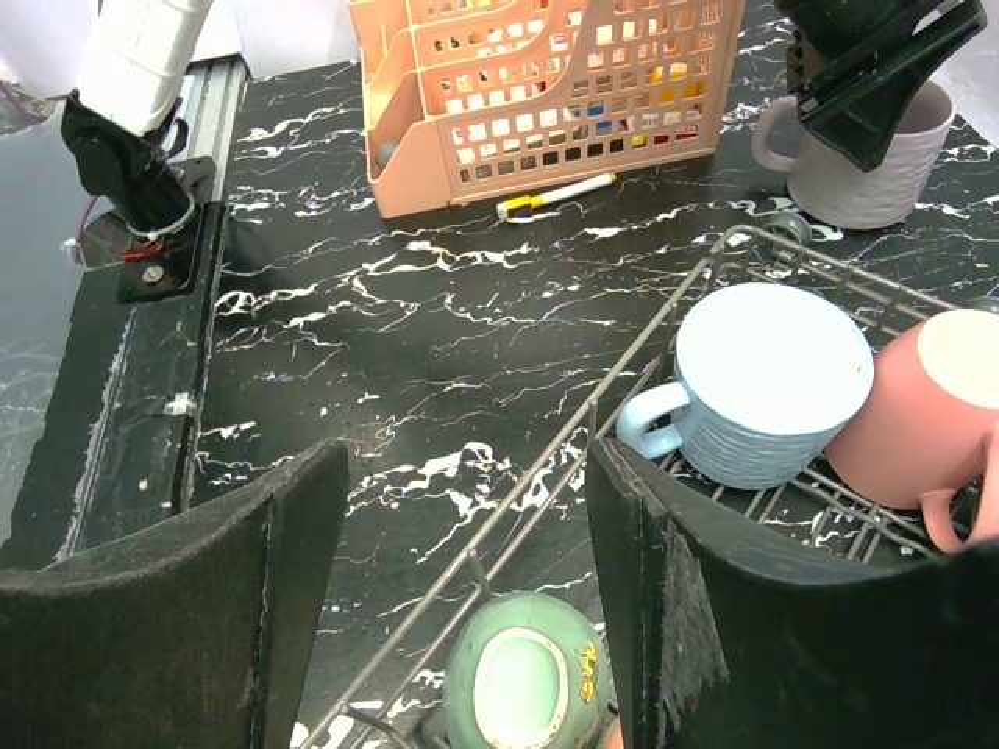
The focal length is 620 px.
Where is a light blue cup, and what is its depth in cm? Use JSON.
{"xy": [775, 365], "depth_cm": 32.2}
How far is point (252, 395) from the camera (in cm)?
47.4
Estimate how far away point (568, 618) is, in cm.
30.0
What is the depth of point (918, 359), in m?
0.30
